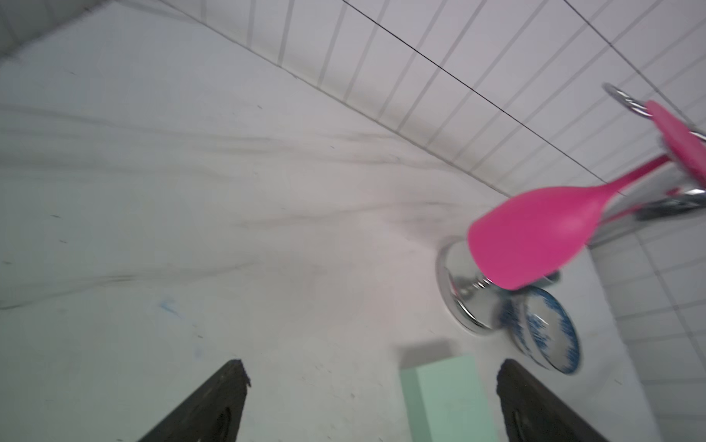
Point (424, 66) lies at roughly 48.2 centimeters from the camera.
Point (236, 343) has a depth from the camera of 25.5 centimeters.
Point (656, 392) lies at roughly 53.3 centimeters from the camera.
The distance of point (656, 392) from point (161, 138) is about 99.7 centimeters.
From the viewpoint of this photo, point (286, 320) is 28.7 centimeters away.
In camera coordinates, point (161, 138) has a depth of 31.2 centimeters.
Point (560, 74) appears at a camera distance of 46.5 centimeters.
